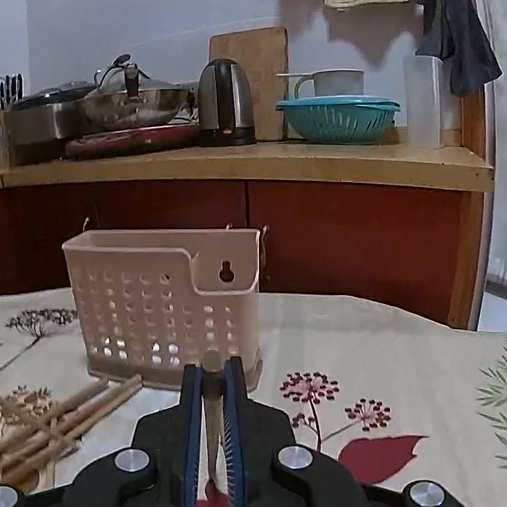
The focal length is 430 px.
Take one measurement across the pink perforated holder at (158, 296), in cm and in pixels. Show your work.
Real size ≈ 15.6 cm
Edges: (161, 230), (162, 387)
Size in pixels = √((162 − 161)² + (387 − 230)²) = 157 px
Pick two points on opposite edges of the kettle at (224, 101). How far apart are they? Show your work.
Real size ≈ 13.9 cm
Edges: (197, 103), (252, 100)
Size in pixels = √((252 − 197)² + (103 − 100)²) = 55 px
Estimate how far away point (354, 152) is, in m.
0.72
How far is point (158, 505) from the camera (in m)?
0.07
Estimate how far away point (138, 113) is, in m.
1.03
